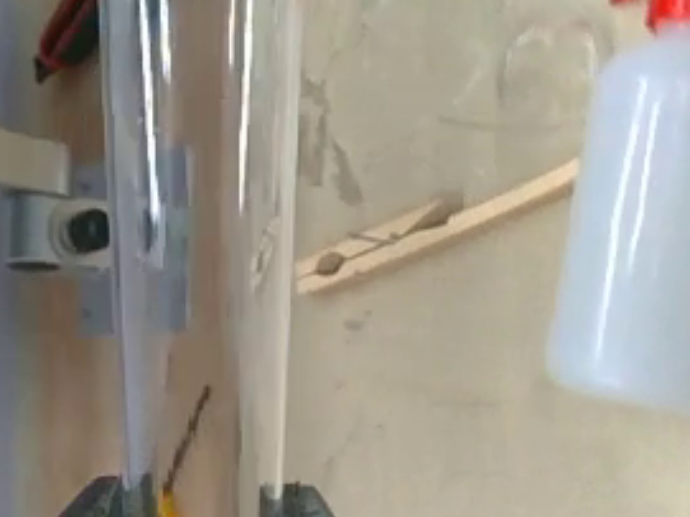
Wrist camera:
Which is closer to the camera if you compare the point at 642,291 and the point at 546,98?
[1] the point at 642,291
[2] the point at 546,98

1

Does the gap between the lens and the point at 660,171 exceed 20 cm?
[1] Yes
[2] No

1

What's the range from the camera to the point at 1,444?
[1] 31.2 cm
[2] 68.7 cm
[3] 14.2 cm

2

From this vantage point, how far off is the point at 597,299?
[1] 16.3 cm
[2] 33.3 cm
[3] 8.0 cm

2

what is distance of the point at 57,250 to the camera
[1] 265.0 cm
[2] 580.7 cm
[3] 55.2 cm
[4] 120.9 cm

3

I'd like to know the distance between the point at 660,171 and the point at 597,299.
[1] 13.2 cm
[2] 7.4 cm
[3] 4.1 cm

3

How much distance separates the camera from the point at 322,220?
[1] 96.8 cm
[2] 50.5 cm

2

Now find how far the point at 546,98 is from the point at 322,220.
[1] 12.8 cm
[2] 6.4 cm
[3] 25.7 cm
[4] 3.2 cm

1

